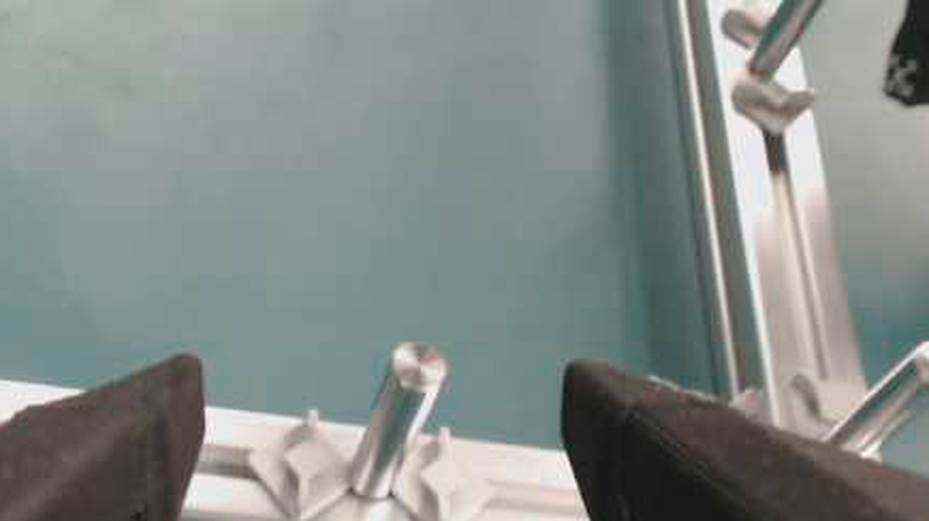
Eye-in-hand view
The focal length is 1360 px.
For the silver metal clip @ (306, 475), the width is 1.8 cm.
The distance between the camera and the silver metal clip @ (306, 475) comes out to 31.8 cm.
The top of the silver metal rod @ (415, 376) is 7.9 cm above the table.
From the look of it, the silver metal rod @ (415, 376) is 28.2 cm from the camera.
